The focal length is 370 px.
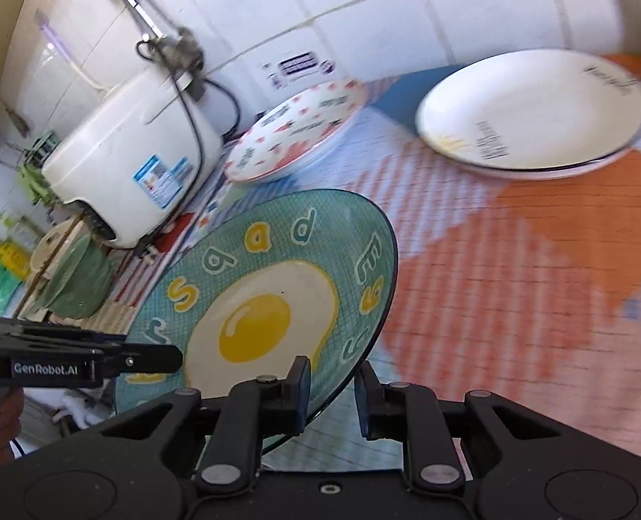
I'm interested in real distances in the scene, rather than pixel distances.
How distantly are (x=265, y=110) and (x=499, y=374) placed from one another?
0.534 metres

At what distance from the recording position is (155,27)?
481mm

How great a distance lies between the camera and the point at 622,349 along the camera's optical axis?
143mm

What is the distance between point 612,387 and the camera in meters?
0.135

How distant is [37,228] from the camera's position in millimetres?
1214

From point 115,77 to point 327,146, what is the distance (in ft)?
1.808

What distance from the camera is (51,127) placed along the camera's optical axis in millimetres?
878

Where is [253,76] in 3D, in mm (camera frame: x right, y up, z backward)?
(-103, 285, -523)

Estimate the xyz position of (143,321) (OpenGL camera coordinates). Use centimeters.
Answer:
(-11.4, -3.8, -22.0)

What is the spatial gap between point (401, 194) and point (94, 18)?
2.166ft

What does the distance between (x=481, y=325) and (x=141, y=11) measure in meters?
0.643

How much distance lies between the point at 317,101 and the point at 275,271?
1.142 feet

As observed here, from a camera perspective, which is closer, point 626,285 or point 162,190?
point 626,285

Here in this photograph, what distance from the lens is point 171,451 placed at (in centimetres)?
6.3

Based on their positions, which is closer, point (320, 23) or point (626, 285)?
point (626, 285)

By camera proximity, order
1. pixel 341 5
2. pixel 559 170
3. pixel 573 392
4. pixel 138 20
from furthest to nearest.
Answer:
pixel 138 20, pixel 341 5, pixel 559 170, pixel 573 392

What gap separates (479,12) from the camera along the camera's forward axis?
12.70 inches

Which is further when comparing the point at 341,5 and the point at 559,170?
the point at 341,5

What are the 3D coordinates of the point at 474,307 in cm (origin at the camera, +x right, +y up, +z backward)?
(9.1, -2.7, -20.6)

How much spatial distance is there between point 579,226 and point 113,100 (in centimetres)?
53.6

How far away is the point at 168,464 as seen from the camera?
0.196ft

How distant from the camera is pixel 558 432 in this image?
2.39 inches

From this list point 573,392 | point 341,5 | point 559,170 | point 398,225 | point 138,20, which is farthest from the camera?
point 138,20
